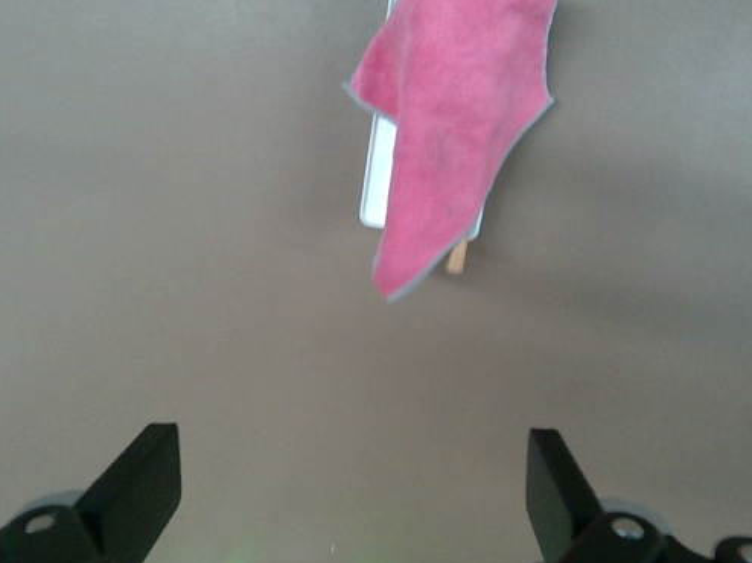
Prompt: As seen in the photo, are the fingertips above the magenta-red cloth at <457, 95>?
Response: no

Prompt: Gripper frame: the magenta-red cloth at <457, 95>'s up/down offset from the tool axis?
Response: up by 13.4 centimeters

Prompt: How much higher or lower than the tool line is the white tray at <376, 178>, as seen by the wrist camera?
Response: up by 8.2 centimeters

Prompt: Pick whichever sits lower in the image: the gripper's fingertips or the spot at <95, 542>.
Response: the spot at <95, 542>

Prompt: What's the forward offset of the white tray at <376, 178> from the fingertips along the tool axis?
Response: 36.0 centimeters

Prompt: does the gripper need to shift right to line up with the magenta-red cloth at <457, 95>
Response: yes

